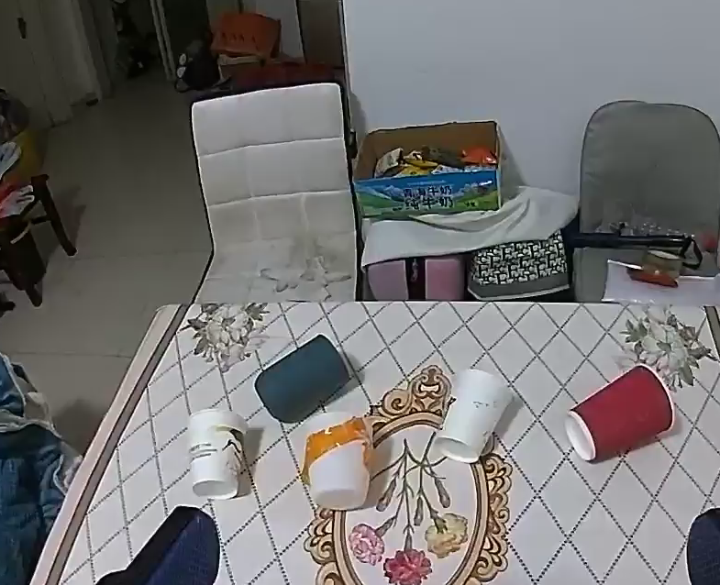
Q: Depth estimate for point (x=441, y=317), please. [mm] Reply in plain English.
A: Point (x=441, y=317) sits about 801 millimeters away.
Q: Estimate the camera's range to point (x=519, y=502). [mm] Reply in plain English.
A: About 564 millimeters from the camera.
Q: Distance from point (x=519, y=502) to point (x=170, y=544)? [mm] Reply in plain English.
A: Roughly 549 millimeters.
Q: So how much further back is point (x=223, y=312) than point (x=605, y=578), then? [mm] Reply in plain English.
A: It's 397 millimeters farther away.
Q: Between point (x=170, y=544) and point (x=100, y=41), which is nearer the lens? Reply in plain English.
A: Point (x=170, y=544) is the nearer one.
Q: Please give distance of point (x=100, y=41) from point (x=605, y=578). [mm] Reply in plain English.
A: About 5142 millimeters.
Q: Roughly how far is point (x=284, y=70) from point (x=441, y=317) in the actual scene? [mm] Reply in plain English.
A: Around 3244 millimeters, point to point.
